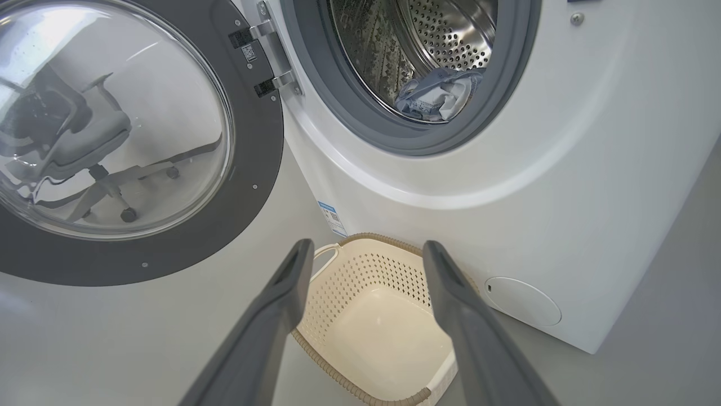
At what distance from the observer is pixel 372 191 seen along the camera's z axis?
0.46m

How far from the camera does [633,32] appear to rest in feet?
0.52

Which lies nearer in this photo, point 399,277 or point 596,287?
point 596,287

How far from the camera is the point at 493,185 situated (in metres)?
0.30

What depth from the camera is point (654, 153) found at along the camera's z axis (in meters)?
0.18

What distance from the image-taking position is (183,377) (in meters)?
0.53

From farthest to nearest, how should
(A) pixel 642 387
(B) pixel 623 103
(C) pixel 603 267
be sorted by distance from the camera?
(A) pixel 642 387
(C) pixel 603 267
(B) pixel 623 103

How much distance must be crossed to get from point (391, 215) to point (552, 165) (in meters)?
0.26

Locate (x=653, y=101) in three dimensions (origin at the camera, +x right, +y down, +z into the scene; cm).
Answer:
(18.3, -6.2, 16.6)

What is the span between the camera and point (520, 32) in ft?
0.68

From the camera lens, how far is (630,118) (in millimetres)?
179

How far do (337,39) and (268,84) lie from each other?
125mm

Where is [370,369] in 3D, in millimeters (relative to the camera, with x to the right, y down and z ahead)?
(15, 278, 453)

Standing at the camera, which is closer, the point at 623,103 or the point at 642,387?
the point at 623,103

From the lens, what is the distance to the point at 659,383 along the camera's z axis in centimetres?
32.2

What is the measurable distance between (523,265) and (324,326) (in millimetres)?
358

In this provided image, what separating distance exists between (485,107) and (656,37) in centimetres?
12.6

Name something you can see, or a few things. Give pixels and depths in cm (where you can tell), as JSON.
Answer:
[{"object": "clothes", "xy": [436, 98], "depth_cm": 38.1}, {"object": "office chair", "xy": [84, 135]}, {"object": "basket", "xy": [365, 270], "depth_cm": 55.2}]
